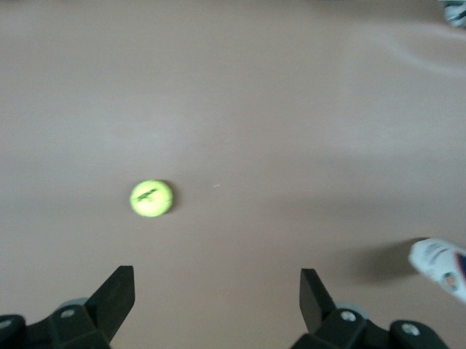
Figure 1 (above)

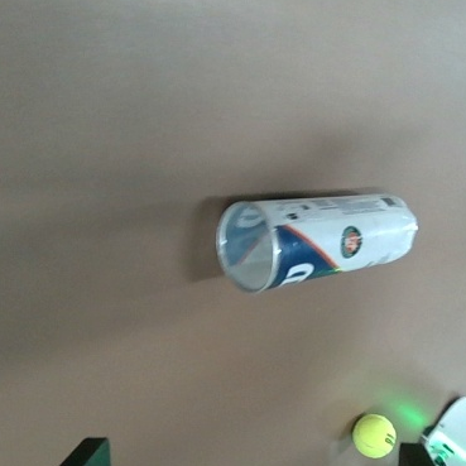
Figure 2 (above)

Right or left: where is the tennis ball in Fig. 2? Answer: Right
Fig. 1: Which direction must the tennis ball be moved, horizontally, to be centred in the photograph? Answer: Right
